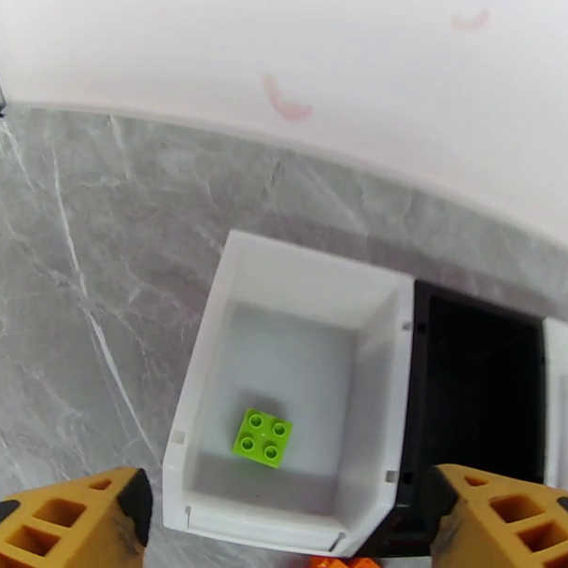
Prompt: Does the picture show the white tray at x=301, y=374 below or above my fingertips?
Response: above

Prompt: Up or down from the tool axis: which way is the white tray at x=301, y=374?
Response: down

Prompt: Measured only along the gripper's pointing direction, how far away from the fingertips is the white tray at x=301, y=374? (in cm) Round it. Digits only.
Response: 17

